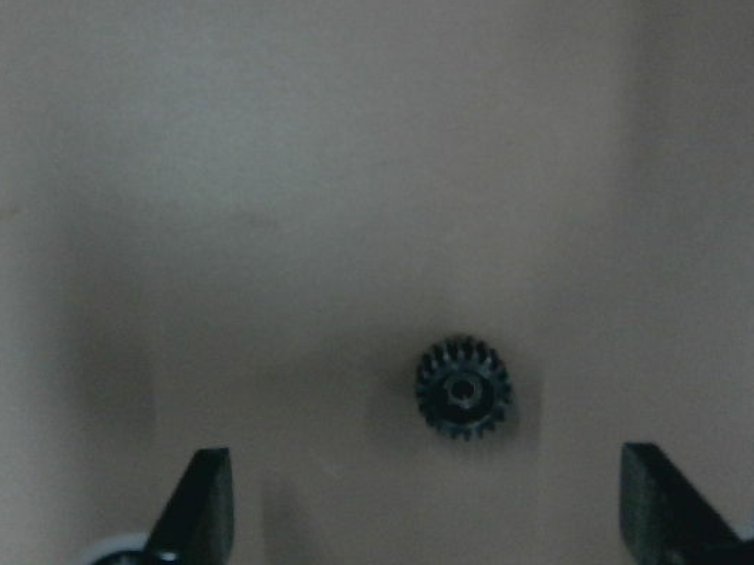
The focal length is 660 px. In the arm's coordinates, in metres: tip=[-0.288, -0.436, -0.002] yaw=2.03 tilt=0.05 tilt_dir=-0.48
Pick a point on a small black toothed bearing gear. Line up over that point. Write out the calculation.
Small black toothed bearing gear: pixel (465, 386)
Spot straight below the gripper: (421, 452)
Gap right in the picture ≈ 0.011 m
Gap up in the picture ≈ 0.018 m
Picture right, in the arm's axes = (cos(yaw), sin(yaw)) = (cos(2.03), sin(2.03)) = (-0.443, 0.896)
Picture up, in the arm's axes = (-sin(yaw), cos(yaw)) = (-0.896, -0.443)
Move = gap right · picture right + gap up · picture up = 0.011 · (-0.443, 0.896) + 0.018 · (-0.896, -0.443) = (-0.021, 0.002) m
Target = tip + move = (-0.288, -0.436) + (-0.021, 0.002) = (-0.309, -0.434) m
Distance to move = √((-0.021)² + 0.002²) = 0.021 m
Lined up before moving (within 0.02 m)? 0.021 ≥ 0.02, so no
